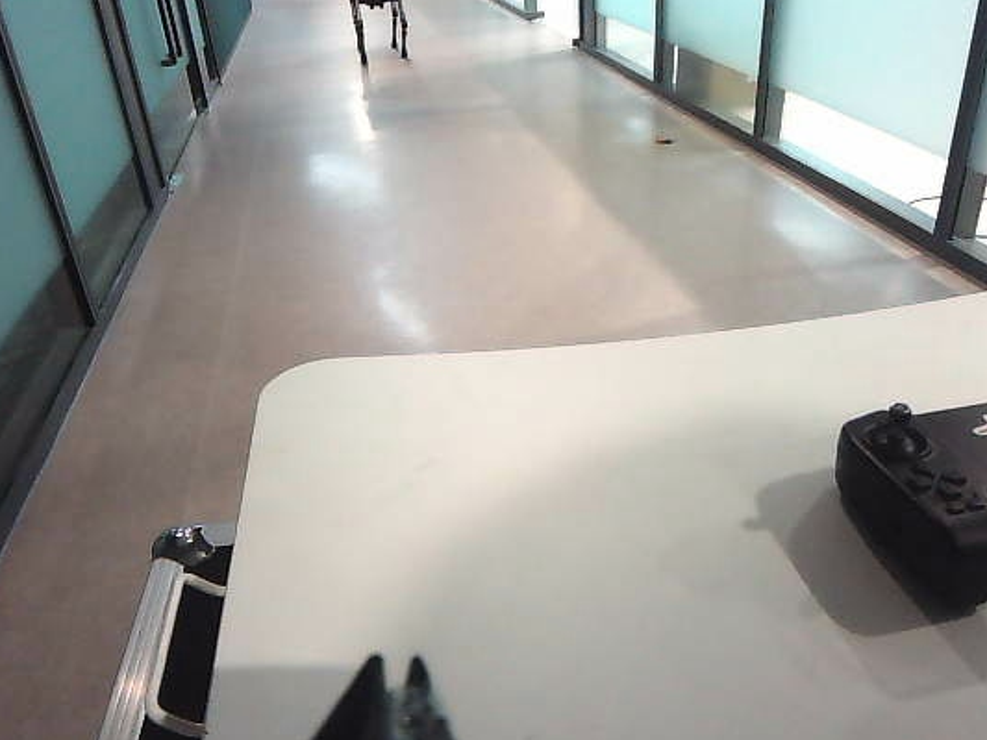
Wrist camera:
Q1. Do you know how far the fingertips are from the remote control?
A1. 37.6 cm.

